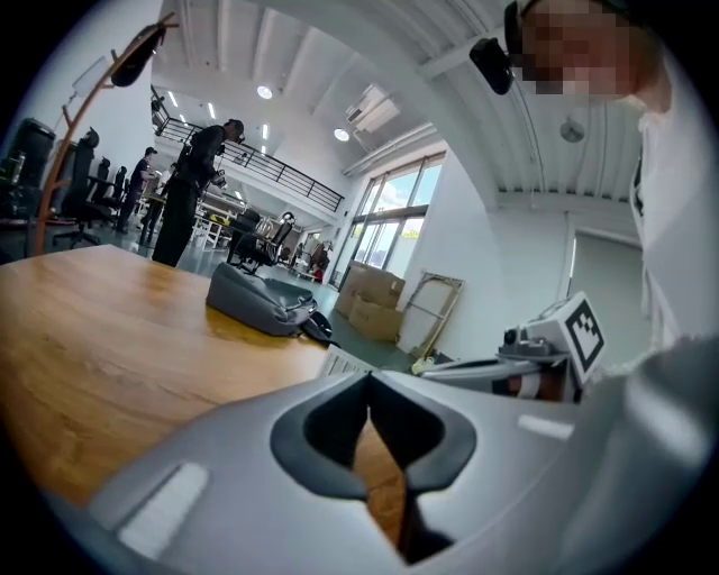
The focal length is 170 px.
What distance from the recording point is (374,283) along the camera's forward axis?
2315mm

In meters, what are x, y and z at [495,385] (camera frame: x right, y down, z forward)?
(0.098, 0.072, 0.096)

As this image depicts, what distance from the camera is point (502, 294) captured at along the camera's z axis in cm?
164.8

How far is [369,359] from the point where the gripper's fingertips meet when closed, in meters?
1.640

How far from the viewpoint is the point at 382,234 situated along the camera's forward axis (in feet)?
13.867

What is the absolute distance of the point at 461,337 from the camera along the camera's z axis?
1.891m

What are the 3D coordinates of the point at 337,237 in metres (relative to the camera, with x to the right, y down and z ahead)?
(-0.817, -1.643, 5.351)

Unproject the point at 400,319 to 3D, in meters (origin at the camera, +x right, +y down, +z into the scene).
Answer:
(0.552, 0.463, 2.433)

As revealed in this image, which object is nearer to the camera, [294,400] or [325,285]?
[294,400]

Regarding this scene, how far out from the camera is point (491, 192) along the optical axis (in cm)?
171.8

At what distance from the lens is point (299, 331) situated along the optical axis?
517 mm

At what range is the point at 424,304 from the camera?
2387mm

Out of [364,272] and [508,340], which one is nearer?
[508,340]

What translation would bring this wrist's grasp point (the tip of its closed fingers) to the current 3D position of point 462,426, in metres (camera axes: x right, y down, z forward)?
(0.025, -0.008, -0.068)

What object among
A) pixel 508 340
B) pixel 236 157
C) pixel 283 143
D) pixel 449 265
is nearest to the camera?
pixel 508 340

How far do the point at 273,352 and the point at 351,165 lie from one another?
6.734 m

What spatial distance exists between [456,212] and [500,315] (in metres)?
1.708

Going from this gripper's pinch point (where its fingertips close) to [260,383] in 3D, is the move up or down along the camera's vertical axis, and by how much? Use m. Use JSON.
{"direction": "down", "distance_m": 0.116}

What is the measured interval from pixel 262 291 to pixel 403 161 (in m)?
5.249

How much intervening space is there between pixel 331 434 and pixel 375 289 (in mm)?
2221

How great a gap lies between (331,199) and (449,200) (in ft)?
14.337

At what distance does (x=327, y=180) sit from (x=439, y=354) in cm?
611.6

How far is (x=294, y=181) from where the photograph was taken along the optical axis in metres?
4.824

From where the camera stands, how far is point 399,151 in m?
3.906

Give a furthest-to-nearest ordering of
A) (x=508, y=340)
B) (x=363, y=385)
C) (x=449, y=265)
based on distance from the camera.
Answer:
(x=449, y=265)
(x=508, y=340)
(x=363, y=385)

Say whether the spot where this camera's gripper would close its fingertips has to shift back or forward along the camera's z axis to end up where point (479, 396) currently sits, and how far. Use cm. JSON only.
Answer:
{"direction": "back", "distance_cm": 5.4}

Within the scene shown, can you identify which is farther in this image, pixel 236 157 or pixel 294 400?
pixel 236 157
